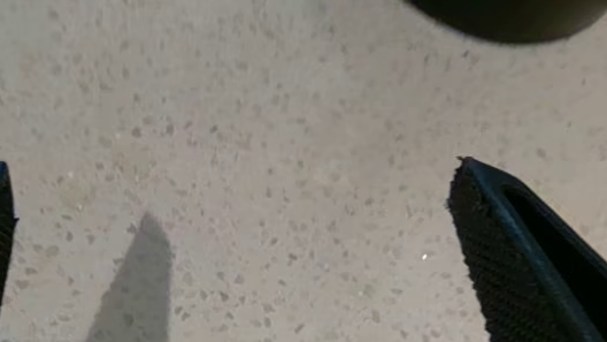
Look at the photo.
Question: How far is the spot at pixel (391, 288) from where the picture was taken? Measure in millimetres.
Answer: About 279 mm

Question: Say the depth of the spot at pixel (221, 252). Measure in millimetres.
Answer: About 262 mm

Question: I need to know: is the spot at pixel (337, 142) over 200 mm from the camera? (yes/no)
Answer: Yes

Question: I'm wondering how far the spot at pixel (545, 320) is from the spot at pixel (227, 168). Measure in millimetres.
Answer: About 182 mm

